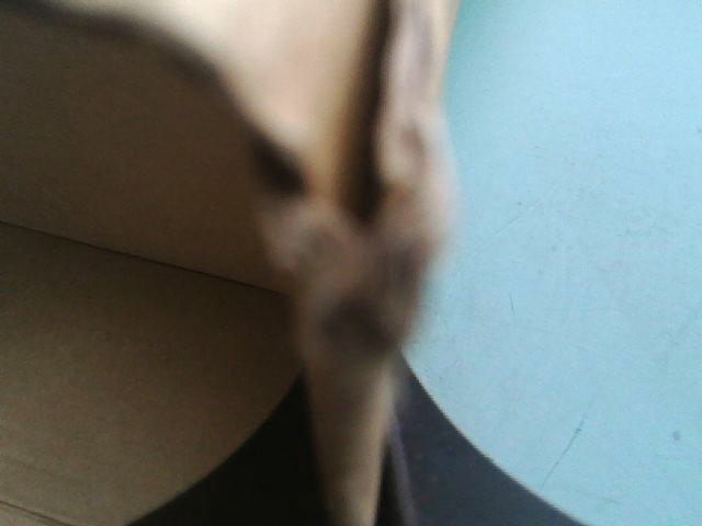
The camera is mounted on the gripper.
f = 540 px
the surface at 693,228 → the surface at 518,53 length:
0.137m
closest between the surface at 693,228 and the surface at 41,415:
the surface at 41,415
estimated depth of the surface at 250,503:
0.063m
